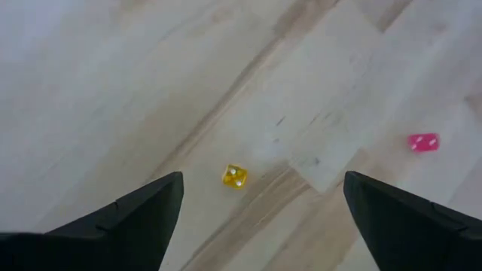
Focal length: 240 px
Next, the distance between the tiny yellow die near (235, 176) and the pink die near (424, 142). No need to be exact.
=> 14 cm
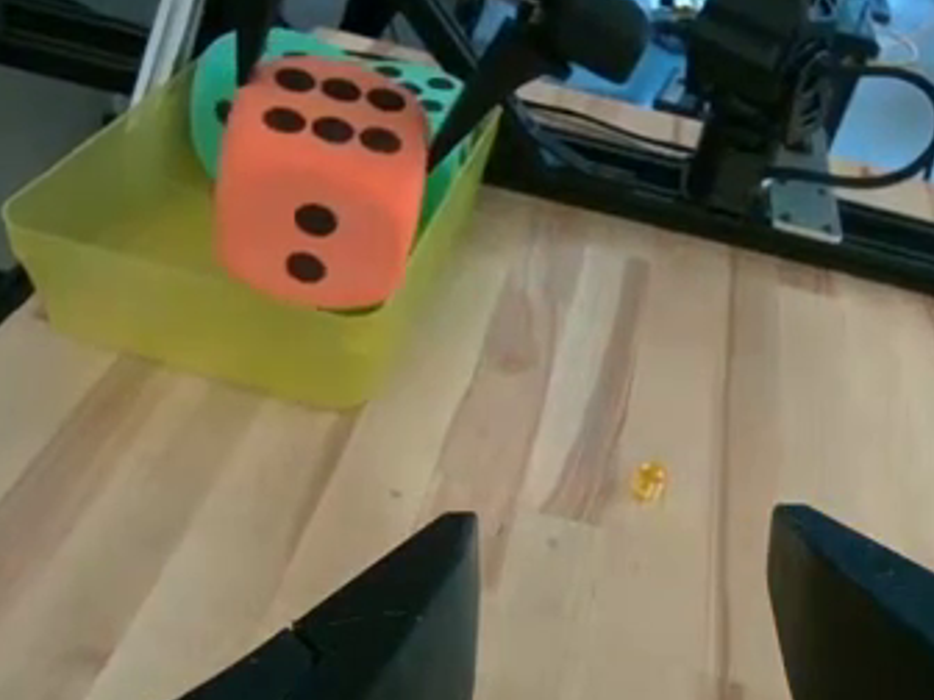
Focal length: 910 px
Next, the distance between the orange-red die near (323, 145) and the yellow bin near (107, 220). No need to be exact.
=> 21 cm
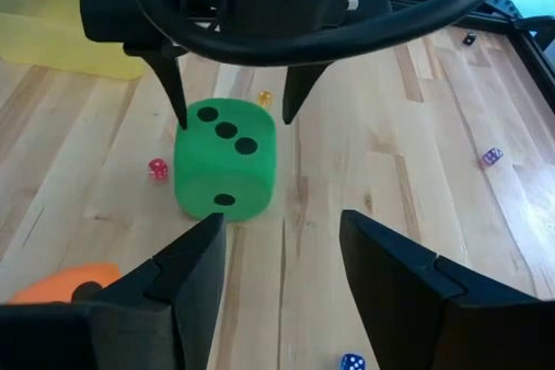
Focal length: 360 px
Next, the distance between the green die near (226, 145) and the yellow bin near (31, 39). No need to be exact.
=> 27 cm
